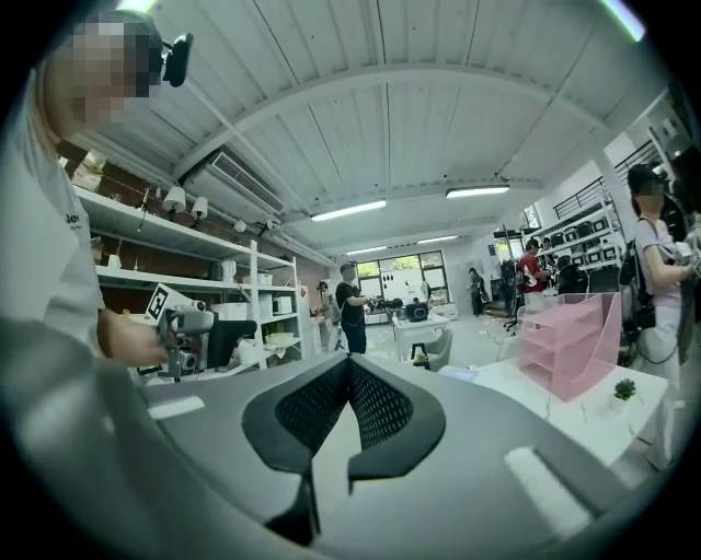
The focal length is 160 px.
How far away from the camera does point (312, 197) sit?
262.4 cm

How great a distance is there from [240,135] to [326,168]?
118.1cm

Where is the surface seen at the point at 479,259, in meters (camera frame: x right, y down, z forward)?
(4.344, -0.480, 4.847)

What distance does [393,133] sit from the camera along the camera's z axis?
152.7cm

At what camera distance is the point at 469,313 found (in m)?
4.684

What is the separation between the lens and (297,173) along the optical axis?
200.8 cm

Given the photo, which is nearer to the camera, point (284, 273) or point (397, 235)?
point (284, 273)

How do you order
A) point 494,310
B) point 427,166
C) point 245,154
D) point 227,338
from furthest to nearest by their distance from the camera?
point 494,310 → point 427,166 → point 245,154 → point 227,338

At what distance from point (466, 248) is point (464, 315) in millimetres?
2236

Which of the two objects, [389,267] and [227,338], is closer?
[227,338]

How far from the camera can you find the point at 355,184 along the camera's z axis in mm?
2433

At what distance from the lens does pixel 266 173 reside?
188.7cm

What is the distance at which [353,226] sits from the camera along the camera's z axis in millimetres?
4037

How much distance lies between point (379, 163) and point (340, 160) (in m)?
0.547

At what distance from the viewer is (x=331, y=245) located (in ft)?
15.918

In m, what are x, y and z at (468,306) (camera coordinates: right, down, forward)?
(3.786, 1.079, 4.708)

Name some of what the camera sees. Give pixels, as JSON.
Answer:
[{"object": "pink organizer", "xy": [569, 343]}]

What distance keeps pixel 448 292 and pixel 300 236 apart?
4.806 metres
